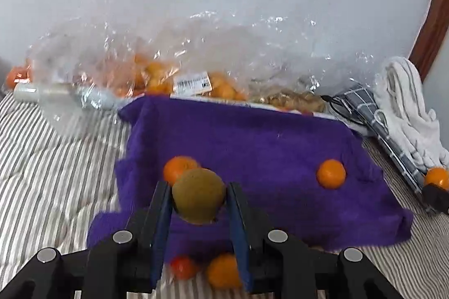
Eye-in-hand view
- Answer farther or closer: relative to the camera, which way must the purple towel located at (267, 151) move to reach the yellow-green fruit located at (199, 192)?
- Closer.
- With the yellow-green fruit located at (199, 192) as the goal, is the required motion of the purple towel located at (267, 151) to the left or to the right in the image?
- Left.
- Would the yellow-green fruit located at (199, 192) be narrow enough for fingers opened to 1.1 cm? Return a boolean.
- False
